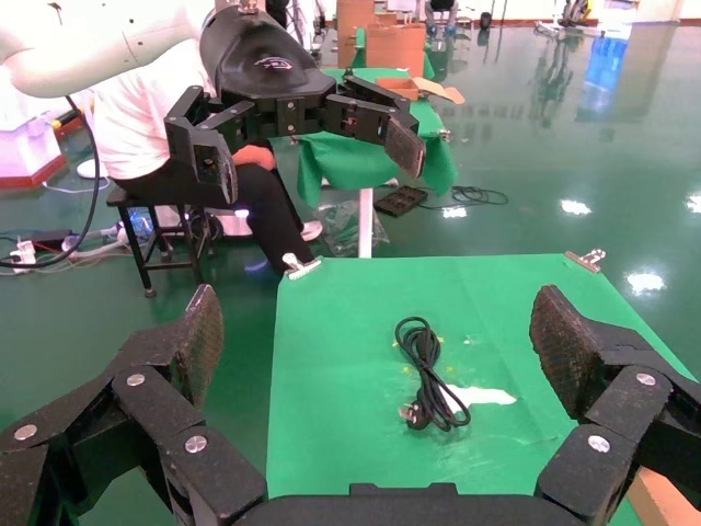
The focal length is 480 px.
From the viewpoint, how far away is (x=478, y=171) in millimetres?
2961

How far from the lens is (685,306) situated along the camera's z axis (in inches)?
73.91

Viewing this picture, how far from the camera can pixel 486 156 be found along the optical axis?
3.148 meters

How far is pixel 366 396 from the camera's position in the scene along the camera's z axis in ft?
2.093

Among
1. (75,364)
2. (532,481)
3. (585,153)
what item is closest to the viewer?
(532,481)

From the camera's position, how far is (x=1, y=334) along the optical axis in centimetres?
173.4

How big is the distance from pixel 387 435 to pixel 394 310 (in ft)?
0.789

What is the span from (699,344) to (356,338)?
5.171 ft

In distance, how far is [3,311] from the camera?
1.833m

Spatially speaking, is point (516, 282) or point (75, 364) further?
point (75, 364)

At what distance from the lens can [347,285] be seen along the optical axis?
2.752 feet

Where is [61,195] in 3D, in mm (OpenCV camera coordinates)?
(-1593, -372, 2600)

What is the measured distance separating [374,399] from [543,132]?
3373 millimetres

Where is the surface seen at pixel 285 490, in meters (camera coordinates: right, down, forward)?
(-0.072, 0.252, 0.523)

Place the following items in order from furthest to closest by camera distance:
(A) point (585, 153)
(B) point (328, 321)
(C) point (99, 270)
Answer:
(A) point (585, 153) → (C) point (99, 270) → (B) point (328, 321)

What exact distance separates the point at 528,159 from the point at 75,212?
8.794 ft

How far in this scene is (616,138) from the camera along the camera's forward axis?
336.5 cm

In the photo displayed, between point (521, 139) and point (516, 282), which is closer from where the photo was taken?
point (516, 282)

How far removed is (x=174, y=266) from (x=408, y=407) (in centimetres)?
157.4

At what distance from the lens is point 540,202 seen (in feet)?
8.646

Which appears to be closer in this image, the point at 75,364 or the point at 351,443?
the point at 351,443

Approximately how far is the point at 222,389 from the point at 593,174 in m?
2.495

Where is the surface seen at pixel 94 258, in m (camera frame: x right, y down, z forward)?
(-1.158, -0.022, 2.136)
